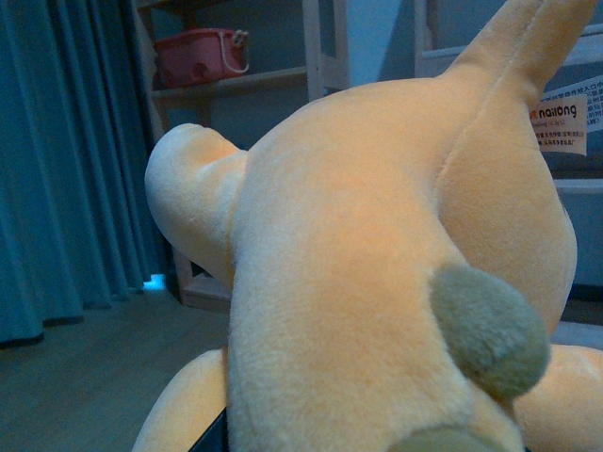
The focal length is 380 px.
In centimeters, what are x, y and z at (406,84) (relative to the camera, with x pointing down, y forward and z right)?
(-4.8, 12.4, 3.5)

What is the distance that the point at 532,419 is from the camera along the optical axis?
0.108 metres

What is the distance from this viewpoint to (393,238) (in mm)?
69

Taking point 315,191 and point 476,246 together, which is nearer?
point 315,191

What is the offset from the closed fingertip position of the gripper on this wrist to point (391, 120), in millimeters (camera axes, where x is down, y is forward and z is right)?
(-54, 6, 18)

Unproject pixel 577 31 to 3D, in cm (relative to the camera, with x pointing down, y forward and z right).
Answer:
(-6.8, 12.8, 9.4)

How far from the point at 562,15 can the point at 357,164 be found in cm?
10.2

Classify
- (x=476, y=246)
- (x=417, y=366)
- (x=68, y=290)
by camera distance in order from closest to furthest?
1. (x=417, y=366)
2. (x=476, y=246)
3. (x=68, y=290)

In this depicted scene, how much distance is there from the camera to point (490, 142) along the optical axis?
0.387 feet

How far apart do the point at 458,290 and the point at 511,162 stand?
7.4cm

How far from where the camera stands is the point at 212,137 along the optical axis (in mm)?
143

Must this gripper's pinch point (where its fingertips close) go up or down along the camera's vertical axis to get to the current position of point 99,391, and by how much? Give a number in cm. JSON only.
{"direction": "down", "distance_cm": 36.9}

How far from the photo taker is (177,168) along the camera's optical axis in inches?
5.23

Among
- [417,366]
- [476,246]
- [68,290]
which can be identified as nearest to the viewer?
[417,366]

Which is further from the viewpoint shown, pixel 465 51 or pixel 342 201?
pixel 465 51

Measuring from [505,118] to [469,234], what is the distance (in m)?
0.044

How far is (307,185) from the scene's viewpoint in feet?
0.266

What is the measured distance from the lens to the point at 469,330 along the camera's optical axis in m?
0.061

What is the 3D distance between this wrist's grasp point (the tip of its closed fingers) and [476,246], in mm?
50

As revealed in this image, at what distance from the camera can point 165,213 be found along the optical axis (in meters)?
0.130

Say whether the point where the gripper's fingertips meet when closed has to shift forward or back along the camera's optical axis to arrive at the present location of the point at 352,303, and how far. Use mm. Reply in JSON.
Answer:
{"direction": "back", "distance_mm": 36}

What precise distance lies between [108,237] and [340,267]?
54.22 inches

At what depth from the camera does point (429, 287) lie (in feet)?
0.214

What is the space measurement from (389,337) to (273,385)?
2.2 cm

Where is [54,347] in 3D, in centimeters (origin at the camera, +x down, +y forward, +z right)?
(34.5, 109.5, -73.0)

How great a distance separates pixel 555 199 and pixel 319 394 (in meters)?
0.109

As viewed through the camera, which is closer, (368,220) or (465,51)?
(368,220)
